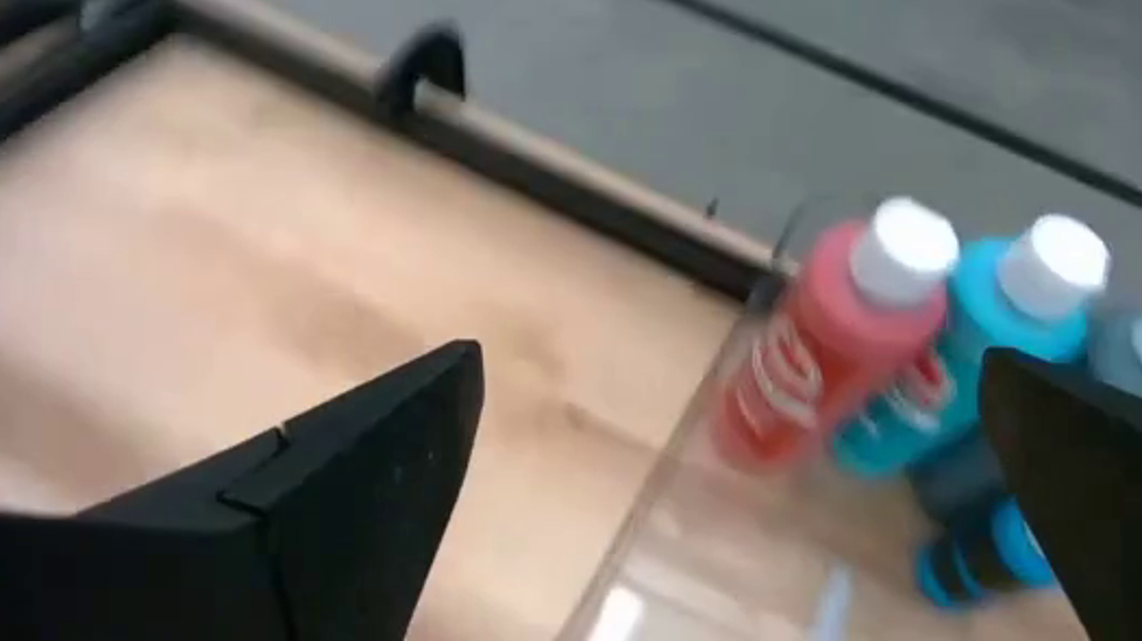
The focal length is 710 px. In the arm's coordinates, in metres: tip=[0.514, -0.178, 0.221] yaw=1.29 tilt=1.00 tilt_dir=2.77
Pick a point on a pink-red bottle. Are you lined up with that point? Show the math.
Pink-red bottle: at (810, 348)
Where the gripper would land, going straight down: (612, 622)
Offset right in the picture ~ 0.056 m
Offset up in the picture ~ 0.071 m
Picture right, in the arm's axes = (cos(yaw), sin(yaw)) = (cos(1.29), sin(1.29)) = (0.277, 0.961)
Picture up, in the arm's axes = (-sin(yaw), cos(yaw)) = (-0.961, 0.277)
Move = offset right * picture right + offset up * picture up = 0.056 * (0.277, 0.961) + 0.071 * (-0.961, 0.277) = (-0.053, 0.073) m
New position = tip + move = (0.514, -0.178) + (-0.053, 0.073) = (0.461, -0.105) m
Length of the move = sqrt((-0.053)**2 + 0.073**2) = 0.090 m
Lined up (within 0.02 m)? 0.090 >= 0.02, so no
